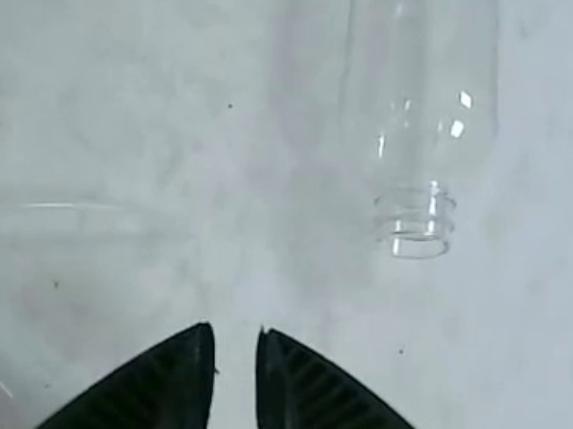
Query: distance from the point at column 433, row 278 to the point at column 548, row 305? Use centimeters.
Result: The Euclidean distance from the point at column 433, row 278 to the point at column 548, row 305 measures 4.2 cm.
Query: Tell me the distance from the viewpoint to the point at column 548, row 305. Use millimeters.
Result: The estimated depth of the point at column 548, row 305 from the camera is 229 mm.
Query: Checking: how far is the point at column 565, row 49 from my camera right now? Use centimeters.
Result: Measured from the camera, the point at column 565, row 49 is 27.2 cm away.
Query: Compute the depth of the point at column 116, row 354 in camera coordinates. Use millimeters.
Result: The point at column 116, row 354 has a depth from the camera of 172 mm.
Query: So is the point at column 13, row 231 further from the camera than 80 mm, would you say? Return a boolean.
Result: True
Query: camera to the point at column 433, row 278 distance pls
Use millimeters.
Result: The camera sees the point at column 433, row 278 at a depth of 216 mm.
